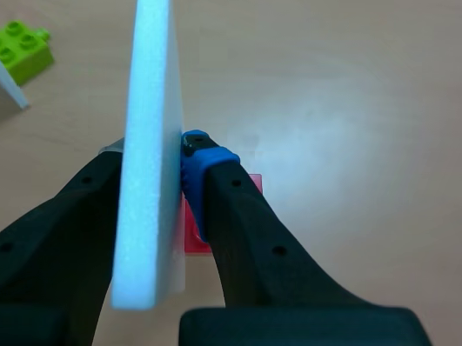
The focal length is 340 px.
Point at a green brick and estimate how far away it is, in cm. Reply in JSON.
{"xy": [19, 53], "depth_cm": 22.0}
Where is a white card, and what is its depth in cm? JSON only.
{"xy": [149, 147], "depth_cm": 7.4}
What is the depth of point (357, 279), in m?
0.185
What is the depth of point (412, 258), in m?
0.191
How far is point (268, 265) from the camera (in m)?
0.061
